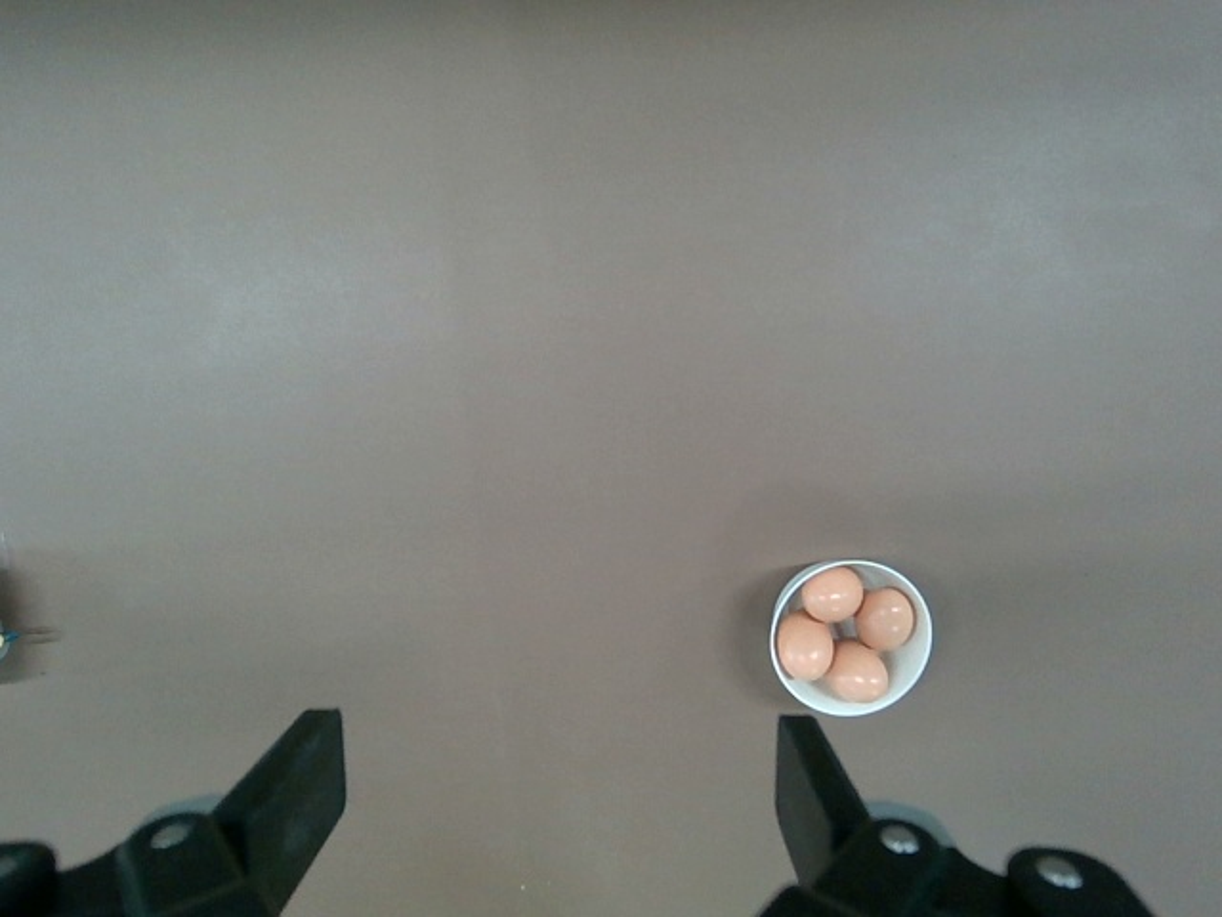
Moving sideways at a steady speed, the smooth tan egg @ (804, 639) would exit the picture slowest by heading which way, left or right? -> left
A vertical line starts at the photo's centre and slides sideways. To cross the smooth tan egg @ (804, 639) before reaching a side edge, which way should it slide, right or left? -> right
